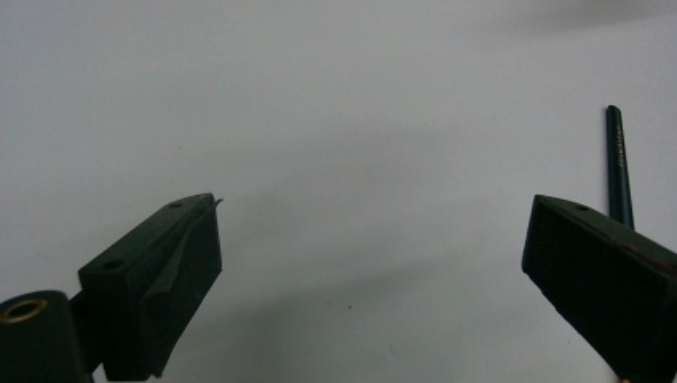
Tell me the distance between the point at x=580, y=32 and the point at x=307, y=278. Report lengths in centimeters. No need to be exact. Approximately 21 cm.
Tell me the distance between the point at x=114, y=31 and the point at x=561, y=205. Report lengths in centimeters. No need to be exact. Approximately 19 cm.
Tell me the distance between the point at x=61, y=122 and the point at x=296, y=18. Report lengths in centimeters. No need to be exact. Approximately 11 cm.
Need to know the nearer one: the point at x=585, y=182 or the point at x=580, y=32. The point at x=585, y=182.
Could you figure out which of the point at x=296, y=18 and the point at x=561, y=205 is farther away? The point at x=296, y=18.
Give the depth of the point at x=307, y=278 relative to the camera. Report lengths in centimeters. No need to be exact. Approximately 13 cm.
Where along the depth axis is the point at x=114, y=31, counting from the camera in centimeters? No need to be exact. Approximately 16 cm.
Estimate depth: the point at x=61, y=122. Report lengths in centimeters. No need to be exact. Approximately 14 cm.
